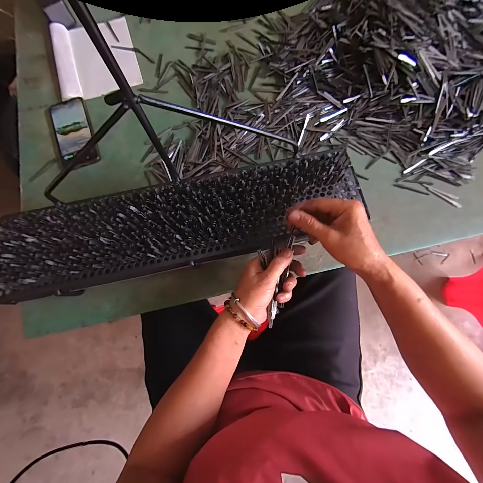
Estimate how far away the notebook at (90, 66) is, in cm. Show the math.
Edges: (55, 67), (135, 52)
True span across the line of sight: about 18.1 cm
Span in pixels = sqrt((135 - 55)^2 + (67 - 52)^2) = 81 px
Focal length: about 220 px
Distance from the camera = focal length * true span / span in pixels = 220 * 18.1 / 81 = 49.2 cm
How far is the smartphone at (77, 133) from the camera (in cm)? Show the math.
Edges: (63, 101), (82, 167)
True span across the line of sight: about 14.2 cm
Span in pixels = sqrt((82 - 63)^2 + (167 - 101)^2) = 69 px
Distance from the camera = focal length * true span / span in pixels = 220 * 14.2 / 69 = 45.3 cm
